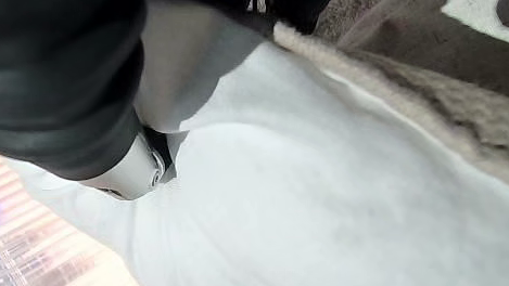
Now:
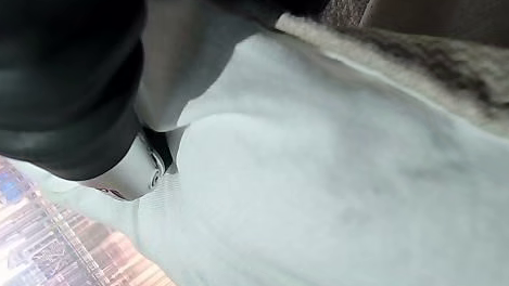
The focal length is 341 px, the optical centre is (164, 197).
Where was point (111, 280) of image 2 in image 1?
out of view
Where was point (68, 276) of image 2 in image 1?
out of view
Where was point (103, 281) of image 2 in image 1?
out of view
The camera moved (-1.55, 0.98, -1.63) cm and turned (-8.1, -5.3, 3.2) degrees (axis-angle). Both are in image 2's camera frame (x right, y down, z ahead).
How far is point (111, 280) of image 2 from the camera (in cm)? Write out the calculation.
Same point in image 1: out of view, so can't triangulate
Depth ≈ 150.2 cm
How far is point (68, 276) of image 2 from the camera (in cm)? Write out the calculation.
Same point in image 1: out of view, so can't triangulate
Depth ≈ 144.5 cm
